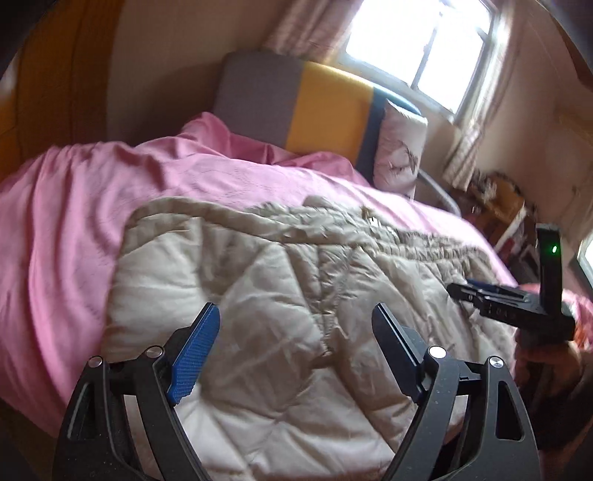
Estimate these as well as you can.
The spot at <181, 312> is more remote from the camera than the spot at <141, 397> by 7.5 centimetres.
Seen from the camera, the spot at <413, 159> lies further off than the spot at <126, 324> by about 95.1 centimetres.
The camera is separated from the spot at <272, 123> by 93.2 centimetres.
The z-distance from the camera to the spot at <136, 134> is 101.9 centimetres.
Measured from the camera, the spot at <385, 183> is 109.3 centimetres away.
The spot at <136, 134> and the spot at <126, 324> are 146.4 centimetres apart.
